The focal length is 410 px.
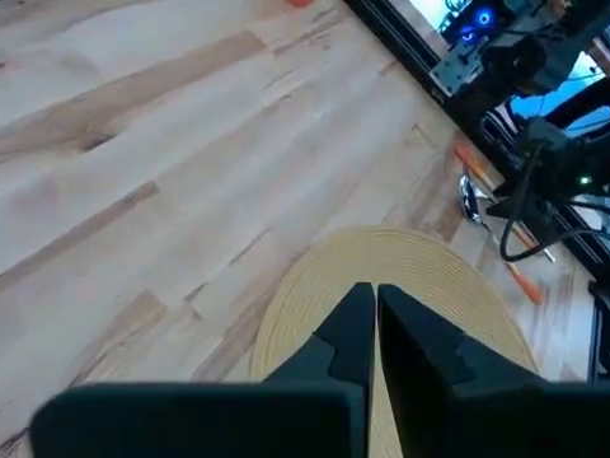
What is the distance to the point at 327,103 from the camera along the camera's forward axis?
19.87 inches

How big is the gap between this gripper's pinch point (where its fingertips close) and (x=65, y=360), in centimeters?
24.7

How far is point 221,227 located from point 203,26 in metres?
0.241

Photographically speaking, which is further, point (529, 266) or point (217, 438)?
point (529, 266)

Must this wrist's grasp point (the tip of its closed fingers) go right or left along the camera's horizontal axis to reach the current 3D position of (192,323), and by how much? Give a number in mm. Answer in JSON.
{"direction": "left", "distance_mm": 105}

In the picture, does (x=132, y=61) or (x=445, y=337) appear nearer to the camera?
(x=445, y=337)

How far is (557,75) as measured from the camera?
1.713 ft

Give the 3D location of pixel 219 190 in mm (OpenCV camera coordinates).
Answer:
(-76, -35, 380)

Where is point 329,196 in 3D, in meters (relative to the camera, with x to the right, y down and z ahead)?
(0.027, -0.035, 0.441)

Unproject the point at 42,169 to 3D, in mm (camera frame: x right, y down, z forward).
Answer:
(-190, -43, 317)

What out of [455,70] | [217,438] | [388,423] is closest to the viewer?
[217,438]

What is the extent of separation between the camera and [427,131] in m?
0.588

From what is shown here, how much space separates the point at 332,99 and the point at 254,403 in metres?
0.511

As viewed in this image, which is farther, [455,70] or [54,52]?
[455,70]

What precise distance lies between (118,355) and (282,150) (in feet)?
0.808

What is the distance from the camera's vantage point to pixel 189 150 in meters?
0.384

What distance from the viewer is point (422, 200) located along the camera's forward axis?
20.28 inches

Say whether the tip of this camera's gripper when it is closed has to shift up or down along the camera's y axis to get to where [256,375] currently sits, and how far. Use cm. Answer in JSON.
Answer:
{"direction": "down", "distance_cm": 9.4}

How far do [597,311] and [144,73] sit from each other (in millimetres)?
712

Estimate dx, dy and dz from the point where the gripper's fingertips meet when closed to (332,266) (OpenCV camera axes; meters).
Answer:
(0.007, 0.017, 0.295)

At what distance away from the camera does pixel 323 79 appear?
1.710ft

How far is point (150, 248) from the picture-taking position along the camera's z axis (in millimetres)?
329

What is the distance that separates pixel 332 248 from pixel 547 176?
0.288 m

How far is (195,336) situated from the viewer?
1.037ft

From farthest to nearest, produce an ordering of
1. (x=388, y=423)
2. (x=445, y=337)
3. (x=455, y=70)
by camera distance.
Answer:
(x=455, y=70) → (x=388, y=423) → (x=445, y=337)

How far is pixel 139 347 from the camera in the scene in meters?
0.296

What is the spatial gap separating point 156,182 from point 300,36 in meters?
0.302
